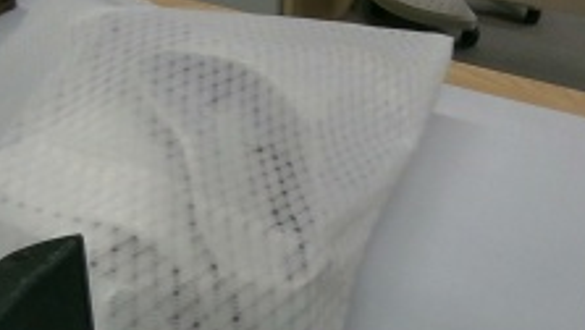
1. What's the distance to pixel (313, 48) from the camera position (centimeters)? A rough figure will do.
approx. 29 cm
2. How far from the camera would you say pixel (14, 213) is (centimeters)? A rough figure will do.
approx. 19 cm
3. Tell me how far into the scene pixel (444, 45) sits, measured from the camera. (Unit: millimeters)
approx. 321 mm
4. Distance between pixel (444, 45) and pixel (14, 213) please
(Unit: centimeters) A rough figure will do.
approx. 23 cm
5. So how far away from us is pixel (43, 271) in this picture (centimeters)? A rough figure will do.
approx. 8 cm
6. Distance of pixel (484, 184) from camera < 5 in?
no
